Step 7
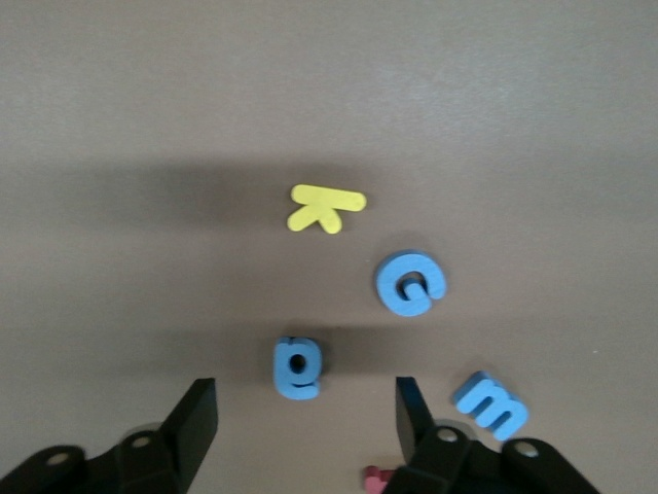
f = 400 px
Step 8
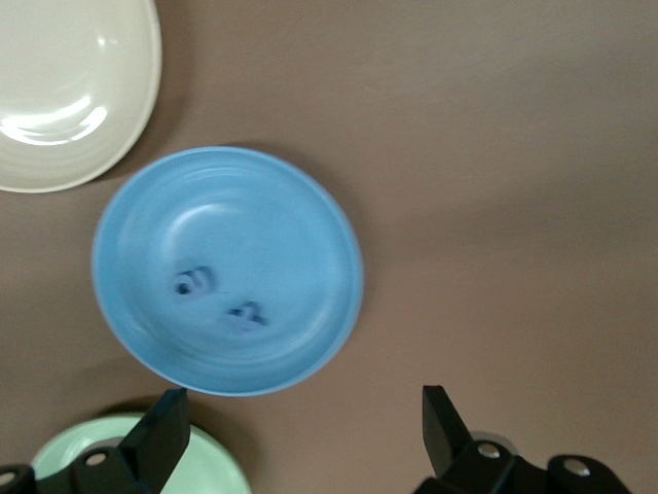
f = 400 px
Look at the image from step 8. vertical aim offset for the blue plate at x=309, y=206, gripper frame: up 8 cm
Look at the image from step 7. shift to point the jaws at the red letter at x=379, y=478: right 4 cm / down 8 cm
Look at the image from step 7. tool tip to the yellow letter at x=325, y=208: 8 cm
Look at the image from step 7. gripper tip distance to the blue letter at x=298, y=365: 5 cm
